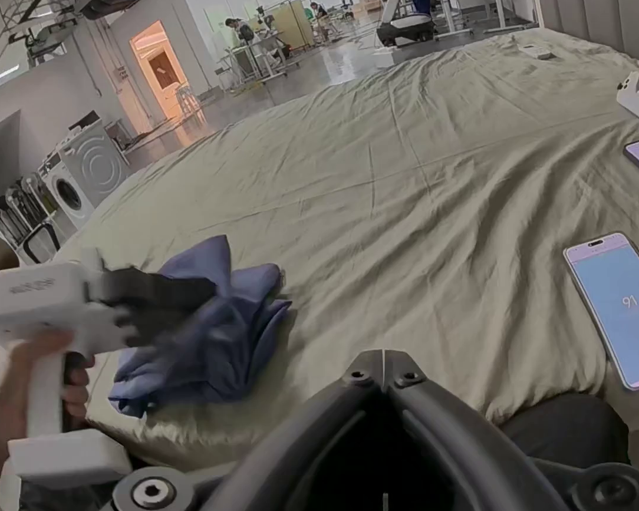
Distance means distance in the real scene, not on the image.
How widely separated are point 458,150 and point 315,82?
12.452 ft

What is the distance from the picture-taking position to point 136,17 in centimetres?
561.4

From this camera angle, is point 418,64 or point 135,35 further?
point 135,35

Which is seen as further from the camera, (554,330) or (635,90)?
(635,90)

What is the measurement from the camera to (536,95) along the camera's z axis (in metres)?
0.485

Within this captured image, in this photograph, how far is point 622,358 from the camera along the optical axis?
0.171 m

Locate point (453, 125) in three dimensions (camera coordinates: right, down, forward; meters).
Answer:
(0.233, -0.229, 0.526)

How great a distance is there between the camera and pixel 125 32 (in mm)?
5790

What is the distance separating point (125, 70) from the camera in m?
6.305

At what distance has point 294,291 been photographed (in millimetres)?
393

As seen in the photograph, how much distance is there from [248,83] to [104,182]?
404.1 centimetres

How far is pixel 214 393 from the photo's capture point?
313 mm

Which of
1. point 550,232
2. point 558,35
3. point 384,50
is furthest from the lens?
point 384,50

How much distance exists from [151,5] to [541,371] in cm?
857.4

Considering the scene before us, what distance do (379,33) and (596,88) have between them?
396.6 cm

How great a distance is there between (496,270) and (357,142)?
42.7 cm

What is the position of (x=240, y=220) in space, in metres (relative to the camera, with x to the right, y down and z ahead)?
(-0.139, -0.058, 0.579)

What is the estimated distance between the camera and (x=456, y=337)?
0.262 m

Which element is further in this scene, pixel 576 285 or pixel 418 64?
pixel 418 64

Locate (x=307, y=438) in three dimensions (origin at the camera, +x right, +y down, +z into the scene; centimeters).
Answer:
(-0.4, 4.2, 7.1)

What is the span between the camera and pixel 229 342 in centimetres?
31.0

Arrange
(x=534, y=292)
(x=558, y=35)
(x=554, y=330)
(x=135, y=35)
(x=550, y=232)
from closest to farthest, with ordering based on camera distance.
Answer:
(x=554, y=330)
(x=534, y=292)
(x=550, y=232)
(x=558, y=35)
(x=135, y=35)

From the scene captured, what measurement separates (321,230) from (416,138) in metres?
0.249
